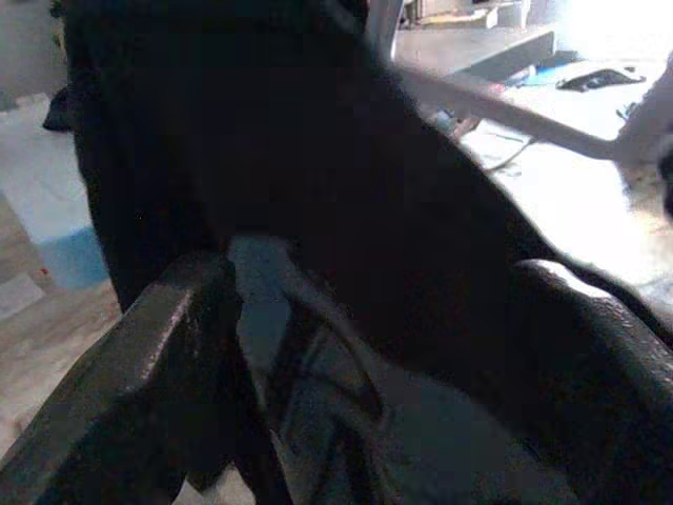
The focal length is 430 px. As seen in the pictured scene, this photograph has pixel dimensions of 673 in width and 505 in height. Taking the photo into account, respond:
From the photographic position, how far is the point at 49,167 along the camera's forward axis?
0.419 meters

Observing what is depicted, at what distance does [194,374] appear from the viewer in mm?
70

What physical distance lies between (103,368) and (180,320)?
13mm

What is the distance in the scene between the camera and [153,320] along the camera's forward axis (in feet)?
0.220

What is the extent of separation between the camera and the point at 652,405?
60 mm

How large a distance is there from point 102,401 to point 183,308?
1.8 cm

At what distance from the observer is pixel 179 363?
0.065m

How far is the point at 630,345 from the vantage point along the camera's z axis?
0.216 ft

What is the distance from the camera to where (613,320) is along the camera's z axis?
2.83 inches

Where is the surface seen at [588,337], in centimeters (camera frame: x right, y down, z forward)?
(4.3, 1.5, 7.3)

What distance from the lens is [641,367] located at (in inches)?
2.46

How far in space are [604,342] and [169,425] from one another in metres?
0.070

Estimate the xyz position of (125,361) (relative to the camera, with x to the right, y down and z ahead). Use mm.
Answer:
(-30, 16, 60)

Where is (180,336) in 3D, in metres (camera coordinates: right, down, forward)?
(-0.025, 0.013, 0.067)

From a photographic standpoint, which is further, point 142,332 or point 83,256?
point 83,256

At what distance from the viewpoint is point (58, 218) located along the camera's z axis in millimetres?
308

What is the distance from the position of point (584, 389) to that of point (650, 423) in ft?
0.044

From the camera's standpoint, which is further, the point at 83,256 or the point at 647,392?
the point at 83,256
